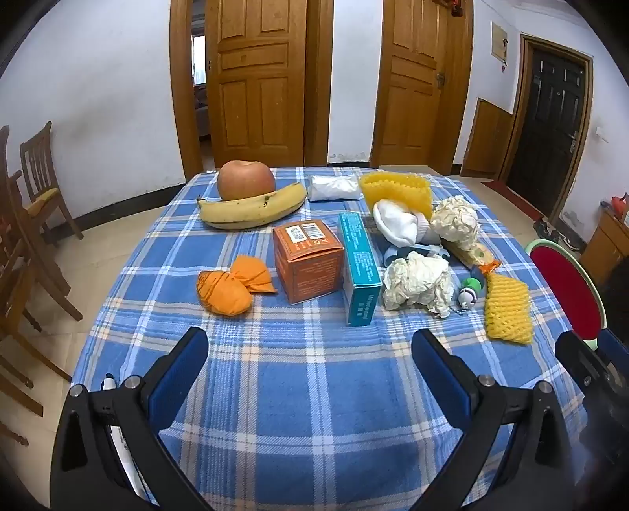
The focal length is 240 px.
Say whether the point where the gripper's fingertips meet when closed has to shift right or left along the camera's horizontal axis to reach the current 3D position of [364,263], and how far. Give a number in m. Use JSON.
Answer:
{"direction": "right", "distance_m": 0.037}

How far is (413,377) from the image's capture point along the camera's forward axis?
0.486ft

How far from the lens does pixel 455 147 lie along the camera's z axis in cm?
180.6

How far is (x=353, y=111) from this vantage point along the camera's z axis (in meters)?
1.406

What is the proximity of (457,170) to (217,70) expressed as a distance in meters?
2.379

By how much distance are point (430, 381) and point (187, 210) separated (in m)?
0.344

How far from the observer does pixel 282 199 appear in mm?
272

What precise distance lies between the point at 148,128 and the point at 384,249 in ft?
5.069

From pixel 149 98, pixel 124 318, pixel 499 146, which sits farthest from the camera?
pixel 499 146

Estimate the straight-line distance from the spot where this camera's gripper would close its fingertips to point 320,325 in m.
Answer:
0.055

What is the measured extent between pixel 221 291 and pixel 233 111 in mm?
1870

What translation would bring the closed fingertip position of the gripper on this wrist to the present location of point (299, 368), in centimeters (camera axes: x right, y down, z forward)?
(-0.8, 4.0, 2.5)

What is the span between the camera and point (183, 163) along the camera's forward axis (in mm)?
1299

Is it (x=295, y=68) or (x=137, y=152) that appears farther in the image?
(x=295, y=68)

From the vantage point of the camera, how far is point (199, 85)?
2270 mm

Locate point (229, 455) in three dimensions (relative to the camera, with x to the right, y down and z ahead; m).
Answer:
(-0.050, 0.120, 0.105)

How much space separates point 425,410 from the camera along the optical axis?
5.06 inches

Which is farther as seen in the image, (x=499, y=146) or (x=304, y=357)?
(x=499, y=146)

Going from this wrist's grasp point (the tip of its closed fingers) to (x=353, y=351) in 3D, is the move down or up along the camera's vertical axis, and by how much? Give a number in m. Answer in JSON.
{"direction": "down", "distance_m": 0.032}

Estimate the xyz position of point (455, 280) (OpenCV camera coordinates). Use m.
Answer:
(0.150, 0.022, 0.219)

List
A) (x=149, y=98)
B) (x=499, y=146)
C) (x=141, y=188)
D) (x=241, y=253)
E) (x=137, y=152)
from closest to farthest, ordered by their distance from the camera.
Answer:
(x=241, y=253), (x=149, y=98), (x=137, y=152), (x=141, y=188), (x=499, y=146)

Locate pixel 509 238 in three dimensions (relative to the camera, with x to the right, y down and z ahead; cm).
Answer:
(30.7, -3.3, 28.0)

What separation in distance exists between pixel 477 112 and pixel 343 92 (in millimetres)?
1441

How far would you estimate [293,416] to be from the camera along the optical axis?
12.9 centimetres

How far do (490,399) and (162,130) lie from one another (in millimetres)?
1644

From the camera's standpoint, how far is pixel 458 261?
0.242 meters

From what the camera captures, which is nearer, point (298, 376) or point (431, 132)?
point (298, 376)
